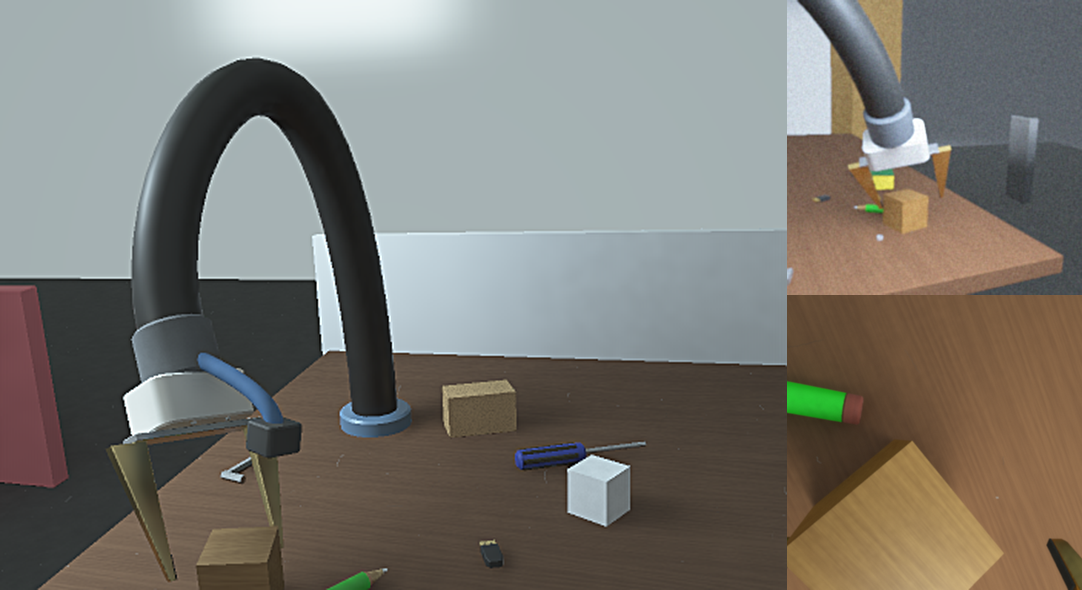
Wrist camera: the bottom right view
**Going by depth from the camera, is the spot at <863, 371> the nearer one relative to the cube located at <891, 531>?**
no

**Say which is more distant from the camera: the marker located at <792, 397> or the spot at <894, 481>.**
the marker located at <792, 397>

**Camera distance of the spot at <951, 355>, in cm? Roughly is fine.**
15 cm

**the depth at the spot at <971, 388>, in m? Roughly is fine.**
0.15 m

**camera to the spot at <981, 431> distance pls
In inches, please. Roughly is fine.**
6 in

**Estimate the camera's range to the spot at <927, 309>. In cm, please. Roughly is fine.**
14 cm

